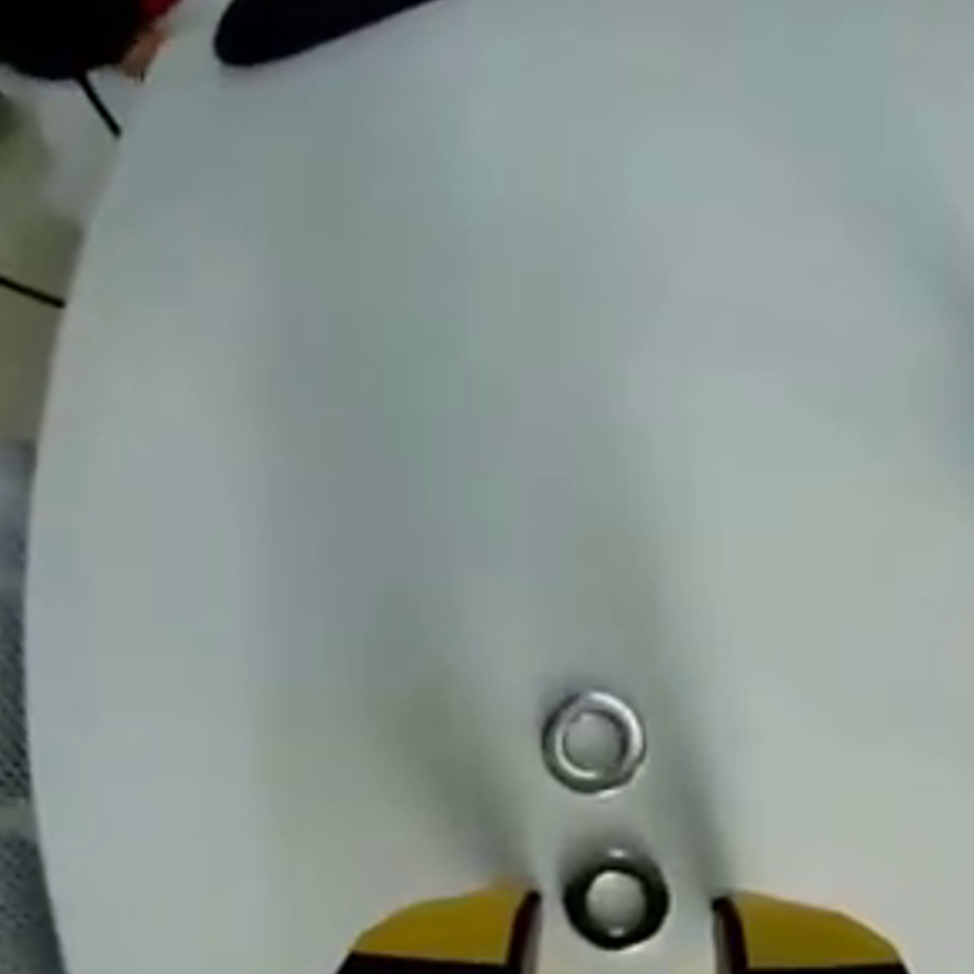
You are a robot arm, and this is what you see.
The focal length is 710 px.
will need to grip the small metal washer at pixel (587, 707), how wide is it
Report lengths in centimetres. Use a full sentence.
The breadth of the small metal washer at pixel (587, 707) is about 1.8 cm.
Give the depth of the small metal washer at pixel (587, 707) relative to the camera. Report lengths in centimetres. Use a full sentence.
The small metal washer at pixel (587, 707) is at a depth of 13.1 cm.
